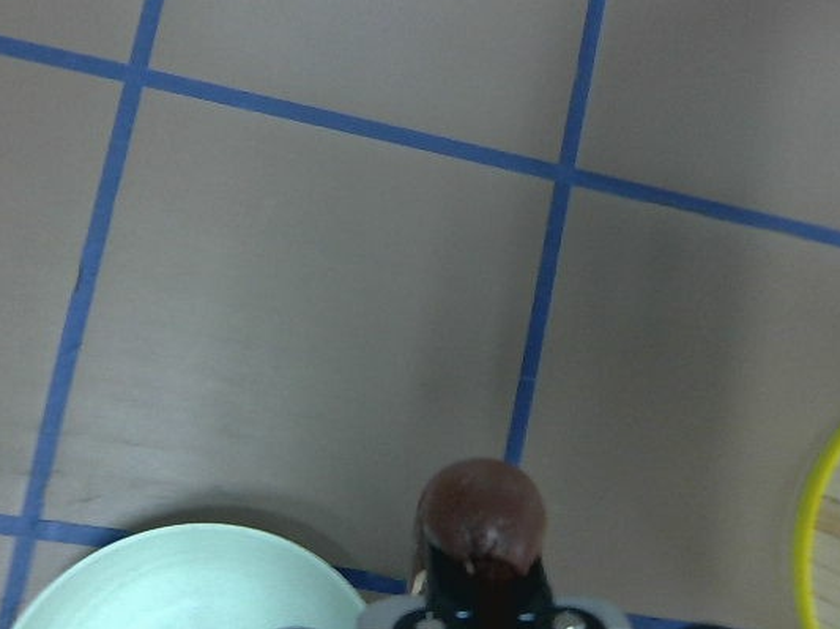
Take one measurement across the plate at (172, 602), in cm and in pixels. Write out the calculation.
Actual size ≈ 15.7 cm
Edges: (30, 602), (363, 602)
Size in pixels = 363 - 30 = 333 px
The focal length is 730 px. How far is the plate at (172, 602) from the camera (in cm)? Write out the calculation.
Distance from the camera = focal length × actual size / size in pixels = 730 × 15.7 / 333 = 34.4 cm
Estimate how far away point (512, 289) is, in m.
0.41
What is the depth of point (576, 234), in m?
0.42
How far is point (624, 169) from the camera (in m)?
0.42
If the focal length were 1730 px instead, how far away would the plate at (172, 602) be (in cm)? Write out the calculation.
Distance from the camera = focal length × actual size / size in pixels = 1730 × 15.7 / 333 = 81.6 cm
